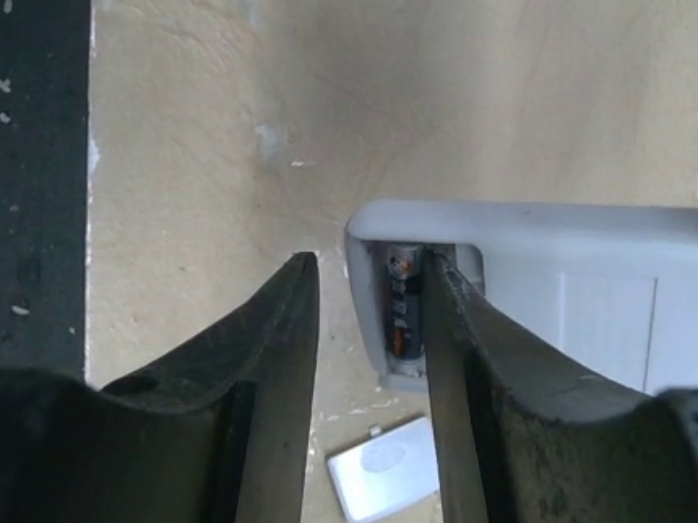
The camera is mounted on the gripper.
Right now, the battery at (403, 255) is 1.0 centimeters from the gripper tips.
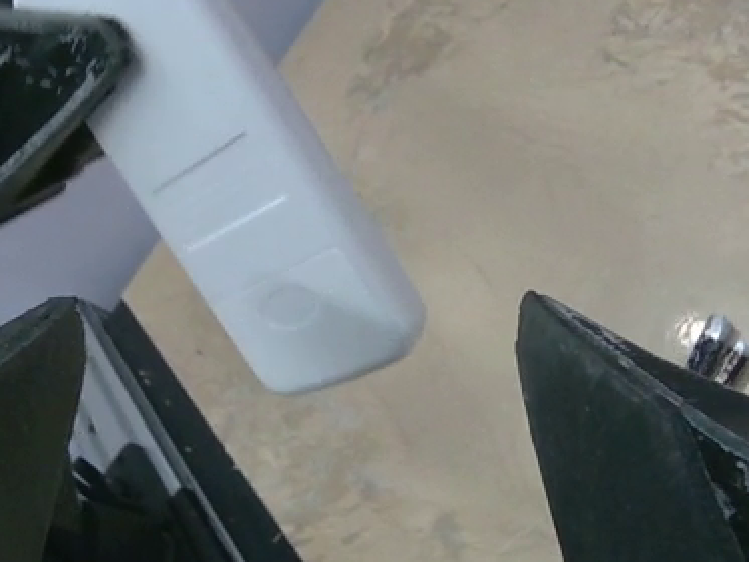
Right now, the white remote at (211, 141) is 5.9 centimeters from the gripper tips.
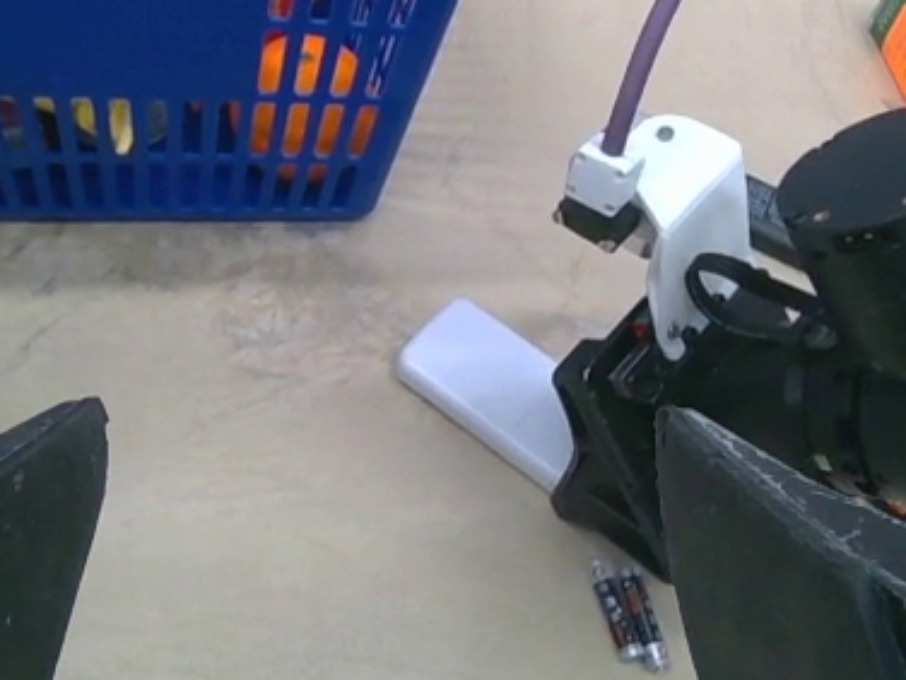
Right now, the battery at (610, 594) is 28.6 centimeters from the gripper tips.
